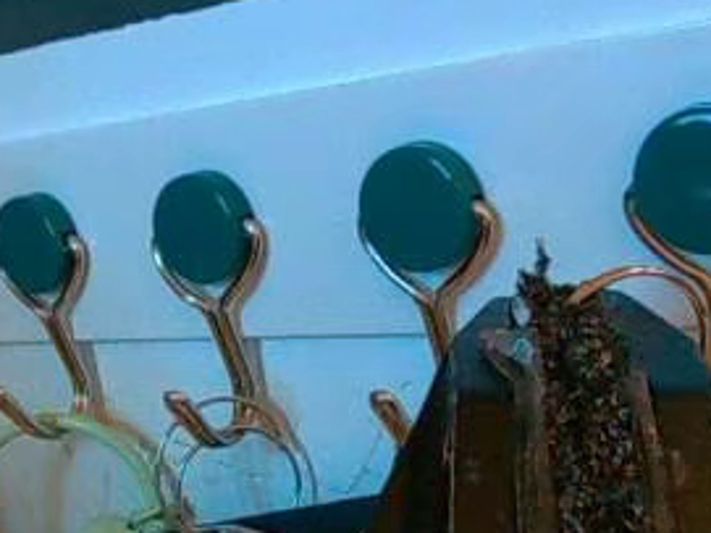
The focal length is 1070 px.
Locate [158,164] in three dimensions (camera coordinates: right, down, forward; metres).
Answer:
(-0.033, -0.017, 0.178)

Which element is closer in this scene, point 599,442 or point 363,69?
point 599,442

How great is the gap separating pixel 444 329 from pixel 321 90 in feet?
0.131

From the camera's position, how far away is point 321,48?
0.157 metres

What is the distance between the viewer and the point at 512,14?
5.45 inches

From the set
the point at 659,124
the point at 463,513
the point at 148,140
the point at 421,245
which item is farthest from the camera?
the point at 148,140

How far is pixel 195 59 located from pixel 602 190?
73 millimetres

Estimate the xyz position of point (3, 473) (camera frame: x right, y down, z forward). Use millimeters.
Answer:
(-71, 42, 223)

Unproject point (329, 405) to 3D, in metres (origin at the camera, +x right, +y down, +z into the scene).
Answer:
(-0.004, 0.022, 0.171)

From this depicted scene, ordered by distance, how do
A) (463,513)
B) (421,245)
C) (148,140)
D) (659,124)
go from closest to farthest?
1. (463,513)
2. (659,124)
3. (421,245)
4. (148,140)

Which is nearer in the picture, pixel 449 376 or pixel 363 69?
pixel 449 376

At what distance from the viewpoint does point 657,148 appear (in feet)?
0.413

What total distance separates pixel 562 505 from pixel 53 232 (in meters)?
0.134

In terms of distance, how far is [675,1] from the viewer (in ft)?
0.412

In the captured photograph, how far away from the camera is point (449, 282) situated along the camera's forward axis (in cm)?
14.8

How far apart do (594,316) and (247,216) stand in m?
0.082

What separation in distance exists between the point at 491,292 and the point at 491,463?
2.54 inches

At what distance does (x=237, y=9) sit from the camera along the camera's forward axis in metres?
0.165

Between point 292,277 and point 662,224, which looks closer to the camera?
point 662,224

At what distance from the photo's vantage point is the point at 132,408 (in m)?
0.198

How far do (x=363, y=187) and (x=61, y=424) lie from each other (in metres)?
0.080

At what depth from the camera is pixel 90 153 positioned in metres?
0.186

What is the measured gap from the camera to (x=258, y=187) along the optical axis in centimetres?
16.7
